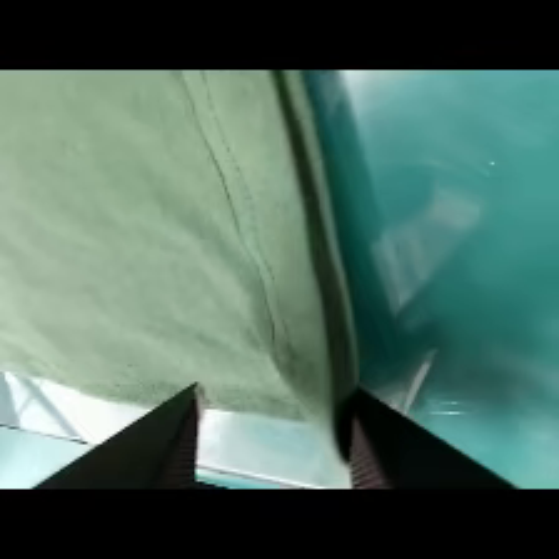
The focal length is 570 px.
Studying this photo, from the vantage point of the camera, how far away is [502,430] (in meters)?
0.152

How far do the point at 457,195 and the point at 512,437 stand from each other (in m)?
0.076

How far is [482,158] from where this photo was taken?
10.5 centimetres

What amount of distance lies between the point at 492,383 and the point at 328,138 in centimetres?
7.4

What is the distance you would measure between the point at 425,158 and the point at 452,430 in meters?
0.085

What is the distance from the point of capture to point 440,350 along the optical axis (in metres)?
0.142

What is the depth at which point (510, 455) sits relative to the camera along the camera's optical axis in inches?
6.20

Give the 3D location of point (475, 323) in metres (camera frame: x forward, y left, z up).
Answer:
(0.131, -0.053, -0.003)

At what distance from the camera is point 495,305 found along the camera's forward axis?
12.6 cm

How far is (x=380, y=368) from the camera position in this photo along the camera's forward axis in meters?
0.154

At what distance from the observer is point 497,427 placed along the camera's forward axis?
0.152m

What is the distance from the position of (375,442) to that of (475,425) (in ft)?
0.137

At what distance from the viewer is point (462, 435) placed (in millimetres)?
160

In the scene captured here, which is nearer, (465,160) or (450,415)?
(465,160)

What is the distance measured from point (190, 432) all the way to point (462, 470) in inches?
2.71

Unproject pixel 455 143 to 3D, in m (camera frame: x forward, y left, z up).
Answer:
(0.105, -0.039, 0.031)

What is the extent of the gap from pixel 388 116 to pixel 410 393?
80 mm

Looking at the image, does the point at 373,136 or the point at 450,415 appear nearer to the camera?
the point at 373,136

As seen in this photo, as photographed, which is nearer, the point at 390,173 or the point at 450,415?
the point at 390,173

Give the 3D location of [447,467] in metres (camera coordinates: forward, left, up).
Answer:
(0.111, -0.040, -0.030)

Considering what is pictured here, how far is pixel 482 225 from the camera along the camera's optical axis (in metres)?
0.114
